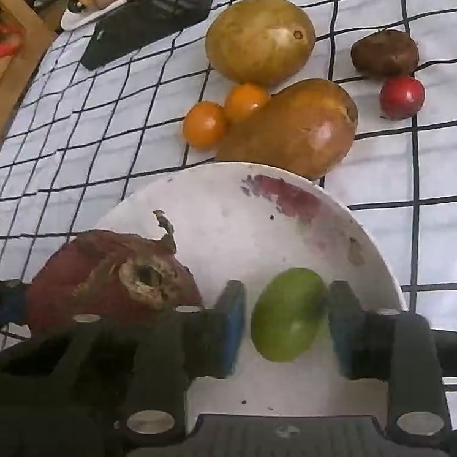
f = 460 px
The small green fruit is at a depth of 6.5 in.
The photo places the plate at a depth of 8.5 in.
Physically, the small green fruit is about 1.5 in in length.
